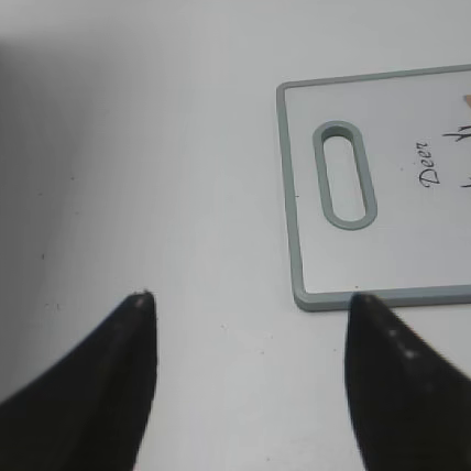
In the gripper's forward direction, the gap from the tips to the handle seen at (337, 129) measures 340 mm.
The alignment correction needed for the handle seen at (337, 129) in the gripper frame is 76 mm right and 37 mm down.
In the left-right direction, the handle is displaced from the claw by 76 mm right.
